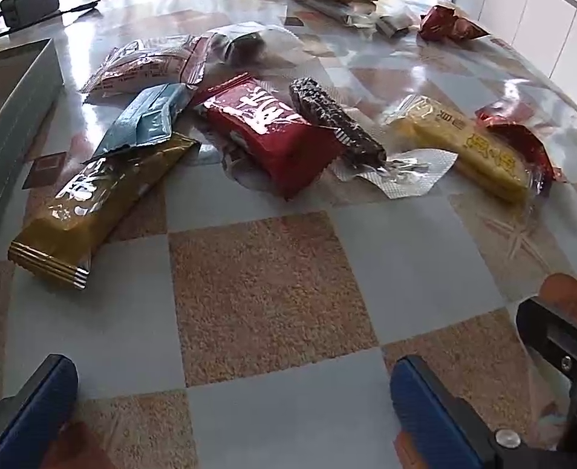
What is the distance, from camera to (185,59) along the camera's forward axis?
198mm

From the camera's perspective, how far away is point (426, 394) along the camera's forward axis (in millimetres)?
89

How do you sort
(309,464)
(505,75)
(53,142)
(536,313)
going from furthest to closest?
(505,75), (53,142), (536,313), (309,464)

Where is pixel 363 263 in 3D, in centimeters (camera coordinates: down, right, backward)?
(1.1, 2.9, -14.3)

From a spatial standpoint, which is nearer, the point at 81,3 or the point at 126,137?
the point at 126,137

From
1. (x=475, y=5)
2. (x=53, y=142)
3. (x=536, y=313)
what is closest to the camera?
(x=536, y=313)

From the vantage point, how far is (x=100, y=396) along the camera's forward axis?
98mm

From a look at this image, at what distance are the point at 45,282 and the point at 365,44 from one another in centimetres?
29.1

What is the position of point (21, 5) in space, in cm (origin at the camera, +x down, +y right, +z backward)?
(-26.9, -28.6, -28.0)

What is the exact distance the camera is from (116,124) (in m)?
0.144

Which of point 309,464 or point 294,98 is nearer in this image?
point 309,464

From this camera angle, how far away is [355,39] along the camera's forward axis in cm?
28.8

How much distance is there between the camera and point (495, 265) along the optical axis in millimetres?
152

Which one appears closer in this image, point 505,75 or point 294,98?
point 294,98

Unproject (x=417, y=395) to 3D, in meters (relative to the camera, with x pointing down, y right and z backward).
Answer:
(0.044, 0.038, -0.094)

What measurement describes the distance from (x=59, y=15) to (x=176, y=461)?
0.418 meters

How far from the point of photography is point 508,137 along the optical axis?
0.193 m

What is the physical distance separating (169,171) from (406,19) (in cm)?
31.1

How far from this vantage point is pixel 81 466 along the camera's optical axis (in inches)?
3.27

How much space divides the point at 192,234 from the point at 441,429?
0.362 feet

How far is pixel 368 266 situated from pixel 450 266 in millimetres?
39

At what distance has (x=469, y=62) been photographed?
0.305 m
